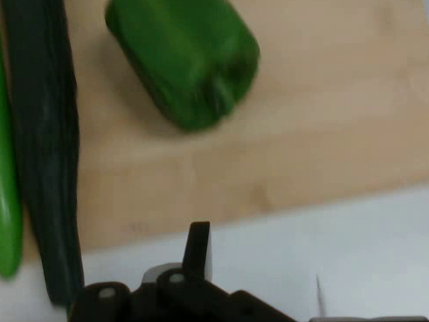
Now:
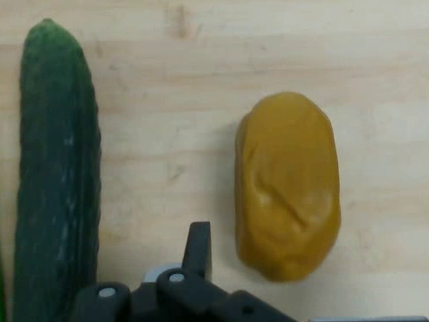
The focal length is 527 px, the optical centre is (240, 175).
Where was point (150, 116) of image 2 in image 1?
out of view
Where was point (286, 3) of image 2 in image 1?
out of view
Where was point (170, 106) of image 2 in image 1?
out of view
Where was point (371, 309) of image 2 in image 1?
out of view
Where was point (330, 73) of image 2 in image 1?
out of view
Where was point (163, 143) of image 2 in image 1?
out of view
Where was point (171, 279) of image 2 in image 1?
on the gripper
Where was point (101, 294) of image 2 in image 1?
on the gripper
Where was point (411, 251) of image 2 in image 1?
out of view
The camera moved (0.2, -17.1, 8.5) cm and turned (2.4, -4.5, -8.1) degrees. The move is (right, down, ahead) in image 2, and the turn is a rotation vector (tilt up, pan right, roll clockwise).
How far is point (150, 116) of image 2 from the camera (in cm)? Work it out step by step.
In image 1: out of view, so can't triangulate
Depth ≈ 30.7 cm
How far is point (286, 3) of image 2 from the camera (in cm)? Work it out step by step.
In image 1: out of view, so can't triangulate
Depth ≈ 33.1 cm
